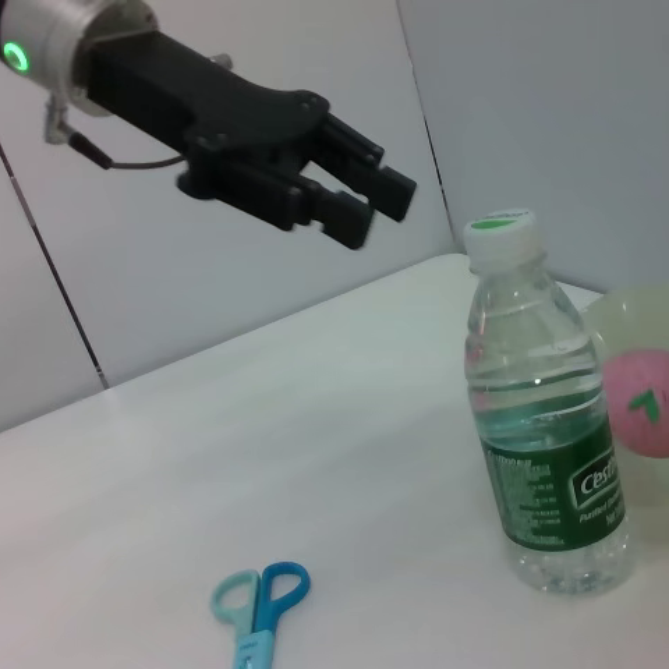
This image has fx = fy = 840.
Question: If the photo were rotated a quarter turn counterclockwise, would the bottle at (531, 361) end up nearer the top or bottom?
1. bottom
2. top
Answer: 2

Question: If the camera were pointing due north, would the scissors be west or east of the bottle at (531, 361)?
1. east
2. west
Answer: 2

